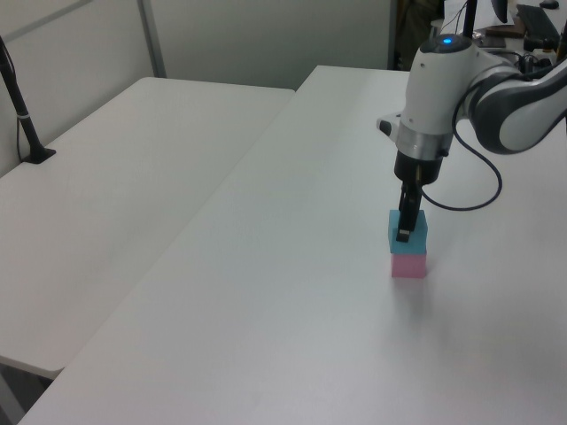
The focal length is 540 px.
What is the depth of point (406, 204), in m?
0.88
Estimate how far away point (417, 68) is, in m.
0.79
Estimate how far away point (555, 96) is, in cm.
71.6
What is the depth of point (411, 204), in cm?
88.3
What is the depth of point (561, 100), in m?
0.72
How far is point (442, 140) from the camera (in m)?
0.84
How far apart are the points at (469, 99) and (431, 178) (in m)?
0.15
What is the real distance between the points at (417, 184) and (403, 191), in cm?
3.9
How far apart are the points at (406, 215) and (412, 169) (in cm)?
7.7
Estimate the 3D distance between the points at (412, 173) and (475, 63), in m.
0.20
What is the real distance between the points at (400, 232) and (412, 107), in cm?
22.7
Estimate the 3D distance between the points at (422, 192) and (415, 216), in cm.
5.5
